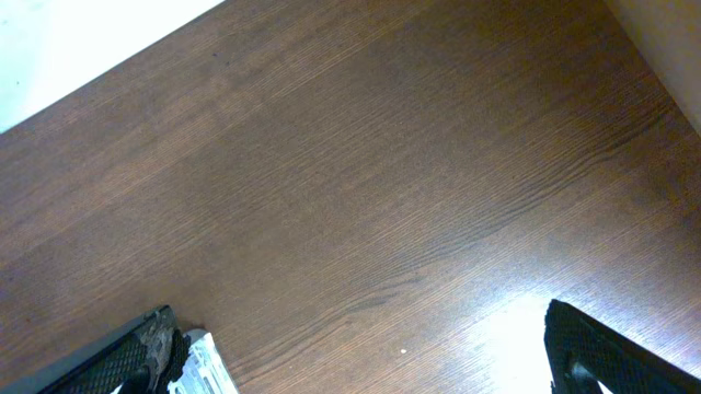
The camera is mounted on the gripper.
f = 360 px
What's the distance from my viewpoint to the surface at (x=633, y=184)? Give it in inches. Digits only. 16.4
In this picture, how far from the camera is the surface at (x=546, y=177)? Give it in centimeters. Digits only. 42.1
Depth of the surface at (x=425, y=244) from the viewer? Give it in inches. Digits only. 16.5
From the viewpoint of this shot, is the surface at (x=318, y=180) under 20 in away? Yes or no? yes
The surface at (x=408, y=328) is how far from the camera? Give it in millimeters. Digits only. 411
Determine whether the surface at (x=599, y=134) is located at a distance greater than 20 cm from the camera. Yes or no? yes
